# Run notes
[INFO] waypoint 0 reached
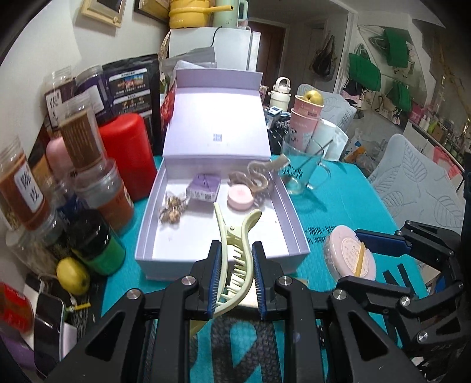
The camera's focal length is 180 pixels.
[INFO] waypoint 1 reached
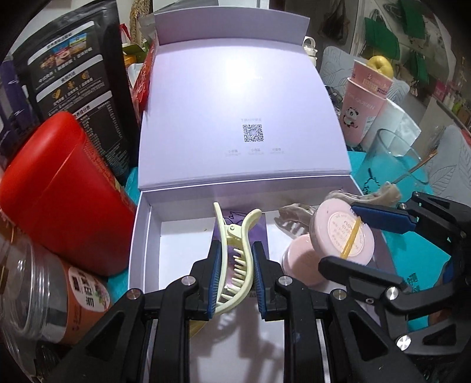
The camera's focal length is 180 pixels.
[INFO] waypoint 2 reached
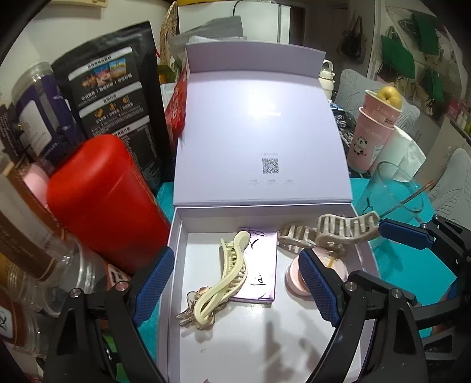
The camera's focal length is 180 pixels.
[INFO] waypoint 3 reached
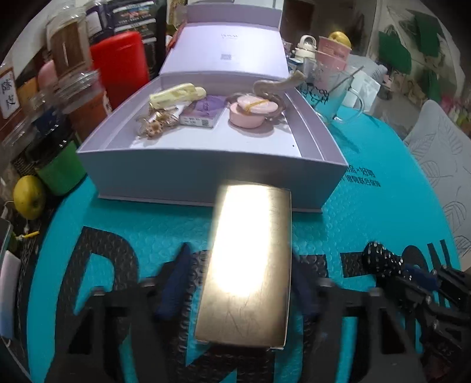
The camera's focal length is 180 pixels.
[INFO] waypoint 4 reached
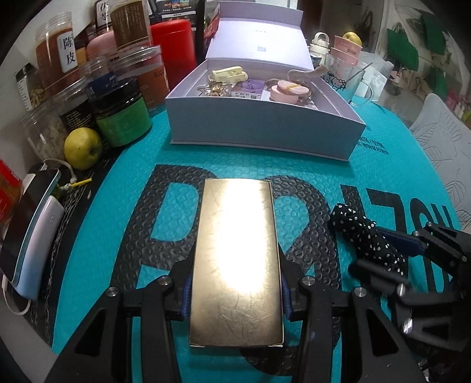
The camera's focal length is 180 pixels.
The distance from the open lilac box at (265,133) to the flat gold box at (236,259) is 13.8 cm.
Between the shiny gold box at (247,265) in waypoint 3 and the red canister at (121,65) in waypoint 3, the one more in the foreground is the shiny gold box.
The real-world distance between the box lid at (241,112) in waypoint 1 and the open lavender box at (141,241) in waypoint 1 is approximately 15.2 cm.
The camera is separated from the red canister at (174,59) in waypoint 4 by 23.0 cm.
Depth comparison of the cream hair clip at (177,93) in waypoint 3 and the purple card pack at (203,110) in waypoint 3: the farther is the purple card pack.
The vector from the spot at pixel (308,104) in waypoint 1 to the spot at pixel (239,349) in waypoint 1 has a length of 26.2 cm.
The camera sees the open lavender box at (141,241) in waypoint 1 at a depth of 13.5 cm.
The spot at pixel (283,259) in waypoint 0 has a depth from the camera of 21.2 cm.
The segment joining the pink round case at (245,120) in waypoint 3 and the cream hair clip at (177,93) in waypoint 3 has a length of 9.6 cm.
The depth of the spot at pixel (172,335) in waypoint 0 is 4.7 cm.
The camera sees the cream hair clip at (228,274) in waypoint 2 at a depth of 15.1 cm.
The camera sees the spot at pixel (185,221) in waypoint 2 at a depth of 21.4 cm.
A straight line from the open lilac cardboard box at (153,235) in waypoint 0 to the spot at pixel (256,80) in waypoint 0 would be 43.6 cm long.
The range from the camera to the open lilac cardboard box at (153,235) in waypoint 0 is 25.6 cm.
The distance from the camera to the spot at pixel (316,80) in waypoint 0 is 186.6 cm.
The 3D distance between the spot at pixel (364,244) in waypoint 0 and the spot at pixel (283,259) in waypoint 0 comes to 11.1 cm.
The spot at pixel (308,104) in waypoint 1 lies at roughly 17.5 cm from the camera.
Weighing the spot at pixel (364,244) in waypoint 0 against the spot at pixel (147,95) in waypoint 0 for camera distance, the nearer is the spot at pixel (364,244) in waypoint 0.
